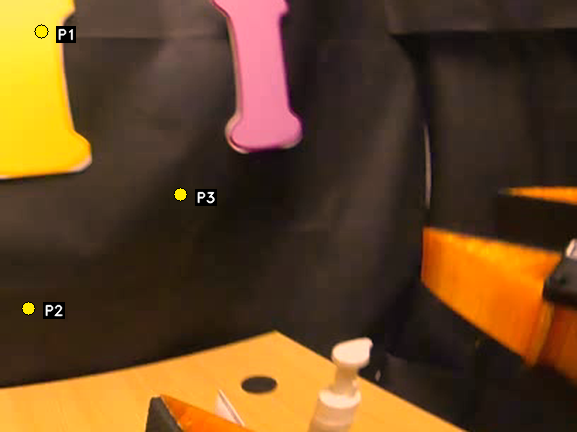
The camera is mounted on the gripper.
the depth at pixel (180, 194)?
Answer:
69.5 centimetres.
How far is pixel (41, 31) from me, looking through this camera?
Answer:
52.0 centimetres.
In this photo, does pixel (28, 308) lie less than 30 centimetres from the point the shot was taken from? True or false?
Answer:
False.
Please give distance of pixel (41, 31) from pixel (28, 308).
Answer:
47.0 centimetres.
